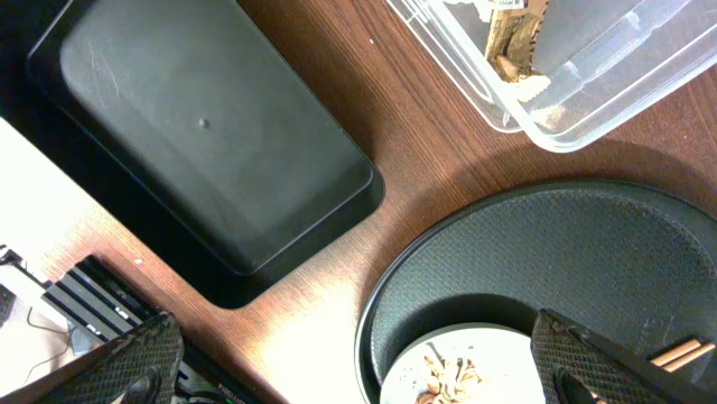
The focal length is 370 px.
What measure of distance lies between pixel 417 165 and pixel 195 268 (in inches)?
8.41

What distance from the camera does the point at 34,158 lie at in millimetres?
317

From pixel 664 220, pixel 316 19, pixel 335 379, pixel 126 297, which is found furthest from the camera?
pixel 335 379

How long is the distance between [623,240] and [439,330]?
0.181 m

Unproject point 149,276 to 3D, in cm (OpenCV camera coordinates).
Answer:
(-20.6, 7.3, 35.7)

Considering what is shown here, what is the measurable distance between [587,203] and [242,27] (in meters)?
0.310

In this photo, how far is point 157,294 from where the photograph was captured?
36.4cm

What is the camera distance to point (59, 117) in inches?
11.69

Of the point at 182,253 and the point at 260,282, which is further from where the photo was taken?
the point at 260,282

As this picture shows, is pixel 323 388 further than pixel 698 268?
Yes

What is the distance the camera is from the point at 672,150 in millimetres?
289

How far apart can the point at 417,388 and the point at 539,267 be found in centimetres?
17.2

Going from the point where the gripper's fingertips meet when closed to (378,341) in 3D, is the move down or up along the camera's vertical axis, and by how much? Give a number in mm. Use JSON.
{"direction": "down", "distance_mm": 108}

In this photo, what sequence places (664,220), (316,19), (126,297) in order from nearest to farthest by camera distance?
(316,19)
(664,220)
(126,297)

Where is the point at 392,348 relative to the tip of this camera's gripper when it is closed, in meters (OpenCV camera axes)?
(0.037, 0.116, 0.277)

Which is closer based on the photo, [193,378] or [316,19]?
[316,19]

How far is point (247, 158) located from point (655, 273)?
1.236ft

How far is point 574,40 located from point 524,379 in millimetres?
317

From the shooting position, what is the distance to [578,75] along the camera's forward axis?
26.5 centimetres

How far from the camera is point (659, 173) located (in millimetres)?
296

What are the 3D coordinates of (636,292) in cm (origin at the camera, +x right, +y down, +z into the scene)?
(25.8, 8.3, 33.3)

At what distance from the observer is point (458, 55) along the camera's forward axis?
10.51 inches

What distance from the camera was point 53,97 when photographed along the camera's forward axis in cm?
29.5

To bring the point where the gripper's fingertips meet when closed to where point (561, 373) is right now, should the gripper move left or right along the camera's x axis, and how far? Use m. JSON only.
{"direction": "right", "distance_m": 0.048}

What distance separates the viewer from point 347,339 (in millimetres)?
373

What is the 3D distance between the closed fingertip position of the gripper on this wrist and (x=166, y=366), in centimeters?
4.7

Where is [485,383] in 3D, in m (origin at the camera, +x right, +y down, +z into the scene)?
(0.131, 0.185, 0.370)
